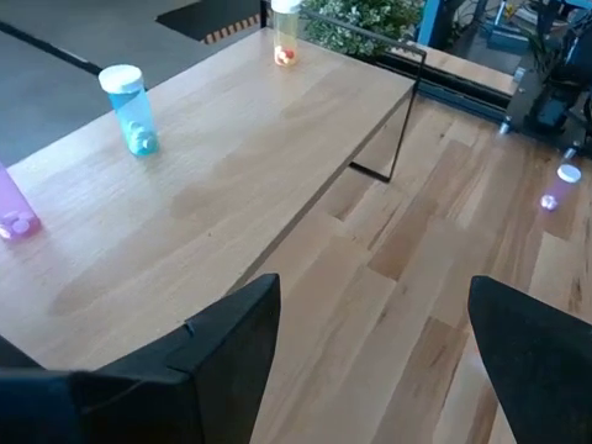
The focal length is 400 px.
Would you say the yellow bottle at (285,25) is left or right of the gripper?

Going by the photo, left.

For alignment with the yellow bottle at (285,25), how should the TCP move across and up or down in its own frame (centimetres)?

It's 7.2 centimetres left and 10.7 centimetres up.

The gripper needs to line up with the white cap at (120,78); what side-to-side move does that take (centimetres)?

Looks like 16.4 centimetres left.

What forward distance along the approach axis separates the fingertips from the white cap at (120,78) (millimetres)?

The white cap at (120,78) is 188 millimetres ahead.

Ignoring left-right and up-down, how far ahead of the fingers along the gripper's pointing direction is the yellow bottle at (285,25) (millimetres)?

340 millimetres more.

